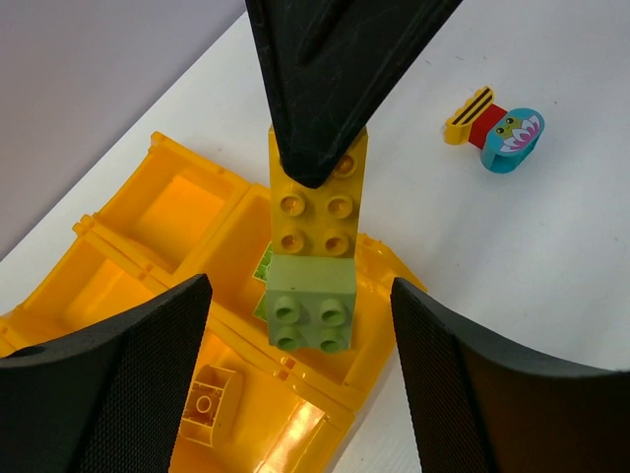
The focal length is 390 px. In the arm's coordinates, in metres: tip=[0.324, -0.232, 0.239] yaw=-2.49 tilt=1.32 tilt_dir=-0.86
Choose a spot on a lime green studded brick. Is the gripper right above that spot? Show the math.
Lime green studded brick: at (311, 290)
Where the gripper would land: (298, 284)
Offset right in the image ≈ 0.009 m
Offset up in the image ≈ -0.008 m
Image right, in the arm's axes = (cos(yaw), sin(yaw)) = (cos(-2.49), sin(-2.49)) = (-0.795, -0.606)
Image up, in the arm's axes = (-sin(yaw), cos(yaw)) = (0.606, -0.795)
Move = offset right × image right + offset up × image up = 0.009 × (-0.795, -0.606) + (-0.008) × (0.606, -0.795) = (-0.012, 0.001) m
Target = tip + move = (0.324, -0.232) + (-0.012, 0.001) = (0.312, -0.231) m
Distance to move = √((-0.012)² + 0.001²) = 0.012 m
Lined up (within 0.02 m)? 0.012 < 0.02, so yes
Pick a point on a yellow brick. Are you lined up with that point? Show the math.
Yellow brick: at (313, 221)
Where the gripper would land: (298, 284)
Offset right in the image ≈ 0.010 m
Offset up in the image ≈ 0.015 m
Image right, in the arm's axes = (cos(yaw), sin(yaw)) = (cos(-2.49), sin(-2.49)) = (-0.795, -0.606)
Image up, in the arm's axes = (-sin(yaw), cos(yaw)) = (0.606, -0.795)
Move = offset right × image right + offset up × image up = 0.010 × (-0.795, -0.606) + 0.015 × (0.606, -0.795) = (0.001, -0.018) m
Target = tip + move = (0.324, -0.232) + (0.001, -0.018) = (0.325, -0.250) m
Distance to move = √(0.001² + (-0.018)²) = 0.018 m
Lined up (within 0.02 m)? 0.018 < 0.02, so yes
